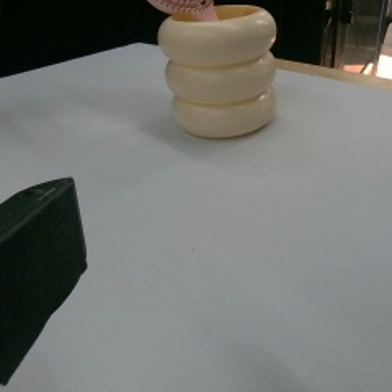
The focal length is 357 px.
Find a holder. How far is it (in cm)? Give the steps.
Pixel: (219, 69)
Endpoints: (165, 72), (275, 72)
Span in the image = 275 - 165 = 110 px
Real span ≈ 9.7 cm
Distance = focal length * real span / span in the image = 357 * 9.7 / 110 = 31.5 cm
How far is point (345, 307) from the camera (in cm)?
17.1
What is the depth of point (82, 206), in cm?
25.9
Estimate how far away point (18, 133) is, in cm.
37.5
